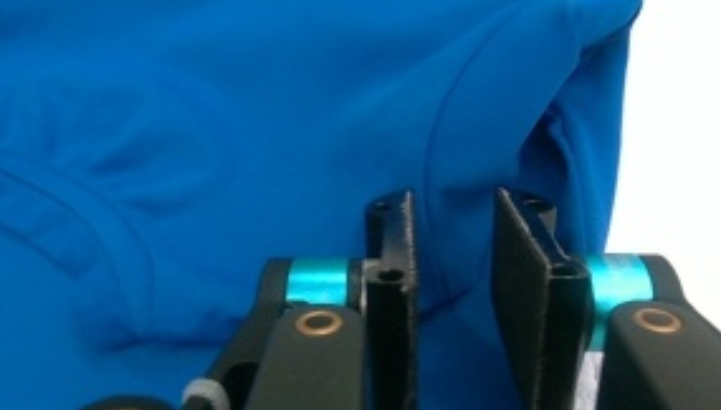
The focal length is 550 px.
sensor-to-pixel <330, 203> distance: 0.154 m
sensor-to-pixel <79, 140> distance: 0.183 m
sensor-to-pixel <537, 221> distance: 0.090 m
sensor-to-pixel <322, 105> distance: 0.167 m
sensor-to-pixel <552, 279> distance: 0.075 m
